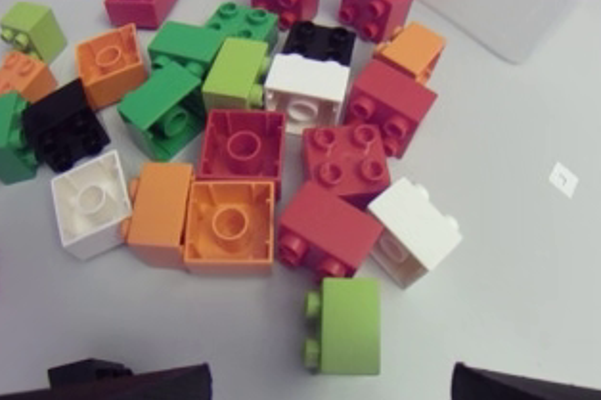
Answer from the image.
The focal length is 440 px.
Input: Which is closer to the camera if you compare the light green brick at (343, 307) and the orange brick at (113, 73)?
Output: The light green brick.
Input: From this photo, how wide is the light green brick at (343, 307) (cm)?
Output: 2.0 centimeters.
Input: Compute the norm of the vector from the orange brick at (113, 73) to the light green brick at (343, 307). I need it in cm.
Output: 14.3 centimeters.
